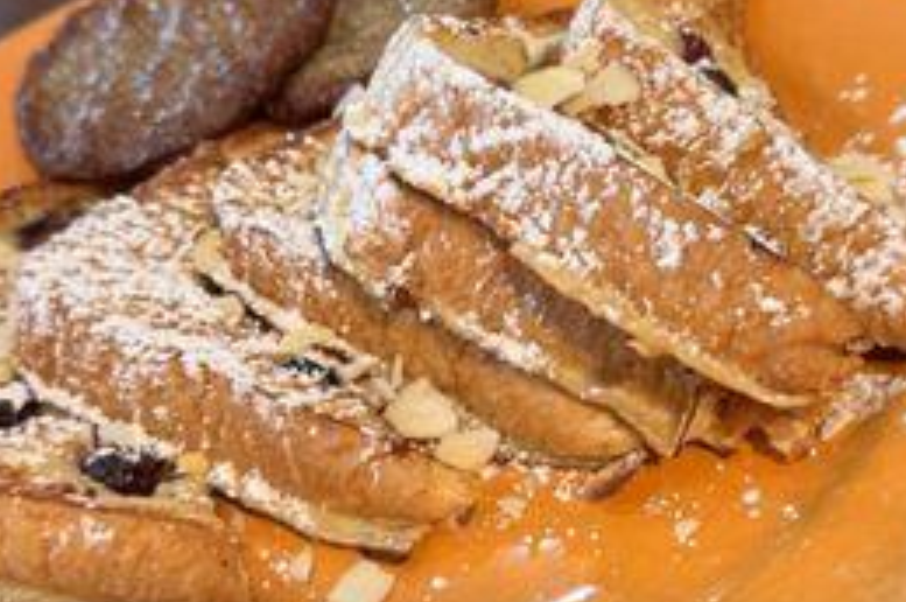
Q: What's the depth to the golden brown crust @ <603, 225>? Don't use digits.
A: Thirty-eight centimetres
